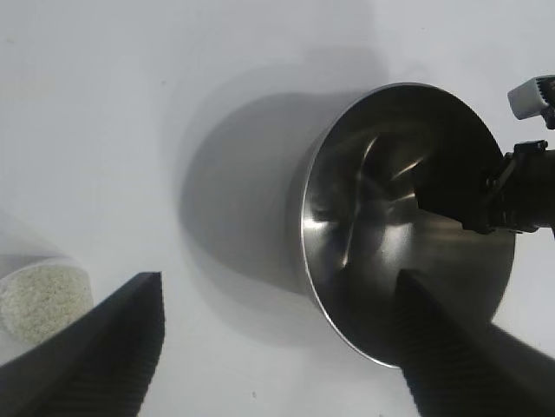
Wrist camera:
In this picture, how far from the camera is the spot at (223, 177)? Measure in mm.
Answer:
The spot at (223, 177) appears at a camera distance of 374 mm.
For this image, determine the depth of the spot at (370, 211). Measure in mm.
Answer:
The distance from the camera to the spot at (370, 211) is 394 mm.
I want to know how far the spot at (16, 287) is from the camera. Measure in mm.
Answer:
The range from the camera to the spot at (16, 287) is 306 mm.
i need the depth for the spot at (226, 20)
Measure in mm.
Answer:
The z-distance from the camera to the spot at (226, 20) is 384 mm.
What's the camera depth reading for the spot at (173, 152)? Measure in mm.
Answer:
In this image, the depth of the spot at (173, 152) is roughly 361 mm.
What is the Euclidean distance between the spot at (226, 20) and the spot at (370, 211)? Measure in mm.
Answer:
The spot at (370, 211) lies at a distance from the spot at (226, 20) of about 206 mm.
